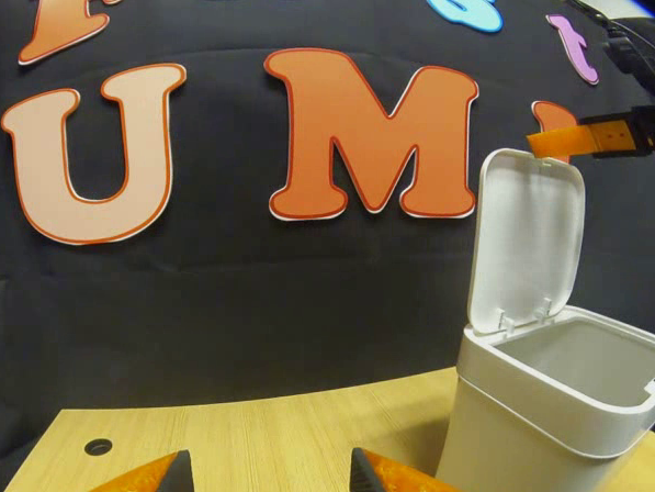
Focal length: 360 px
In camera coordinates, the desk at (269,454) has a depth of forty-five centimetres.
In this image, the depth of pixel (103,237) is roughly forty-five centimetres.
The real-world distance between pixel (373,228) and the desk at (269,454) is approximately forty-four centimetres.
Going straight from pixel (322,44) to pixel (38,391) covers eighty-seven centimetres.
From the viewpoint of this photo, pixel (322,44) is fifty centimetres away.
